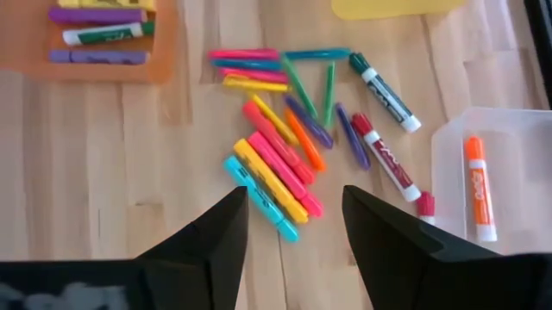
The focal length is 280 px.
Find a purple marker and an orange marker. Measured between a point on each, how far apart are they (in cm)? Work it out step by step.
Purple marker: at (315, 128), depth ≈ 33.9 cm
Orange marker: at (474, 147), depth ≈ 32.5 cm
Difference across the image ≈ 18.7 cm
Depth difference = 33.9 − 32.5 = 1.4 cm
Straight-line distance = √(difference across the image² + depth difference²) = √(18.7² + 1.4²) = 18.8 cm
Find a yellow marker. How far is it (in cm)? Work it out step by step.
Position in the image: (244, 150)
Edge pixels: (237, 142), (305, 222)
Span in the image = √((305 − 237)² + (222 − 142)²) = 105 px
Physical span ≈ 12.0 cm
Distance from the camera = focal length × physical span ÷ span in the image = 280 × 12.0 ÷ 105 = 32.0 cm
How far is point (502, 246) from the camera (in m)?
0.324
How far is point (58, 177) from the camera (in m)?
0.335
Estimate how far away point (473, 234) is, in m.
0.325
